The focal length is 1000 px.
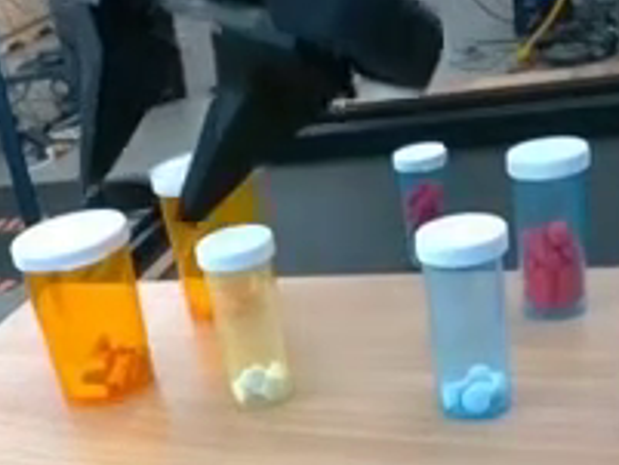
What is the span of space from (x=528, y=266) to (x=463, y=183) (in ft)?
0.79

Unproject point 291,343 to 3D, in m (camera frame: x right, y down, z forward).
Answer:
(-0.008, 0.044, 0.403)

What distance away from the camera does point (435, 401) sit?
0.35 metres

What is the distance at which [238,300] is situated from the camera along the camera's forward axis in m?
0.36

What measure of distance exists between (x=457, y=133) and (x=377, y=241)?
177 millimetres

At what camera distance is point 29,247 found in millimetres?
367

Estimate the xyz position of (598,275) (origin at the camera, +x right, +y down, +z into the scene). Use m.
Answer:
(0.107, 0.018, 0.414)

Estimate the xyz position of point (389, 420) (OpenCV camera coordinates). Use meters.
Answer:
(0.026, 0.063, 0.340)

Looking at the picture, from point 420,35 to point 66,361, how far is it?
0.17m

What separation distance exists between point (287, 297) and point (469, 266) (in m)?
0.14

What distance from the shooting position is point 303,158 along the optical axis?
716 mm

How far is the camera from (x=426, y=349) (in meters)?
0.38

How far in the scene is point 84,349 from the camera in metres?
0.38

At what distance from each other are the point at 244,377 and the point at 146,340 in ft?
0.18

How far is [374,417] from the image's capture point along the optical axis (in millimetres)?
343

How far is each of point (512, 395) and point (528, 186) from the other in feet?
0.25

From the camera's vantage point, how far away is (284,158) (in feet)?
2.35

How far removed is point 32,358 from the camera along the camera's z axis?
43.0cm
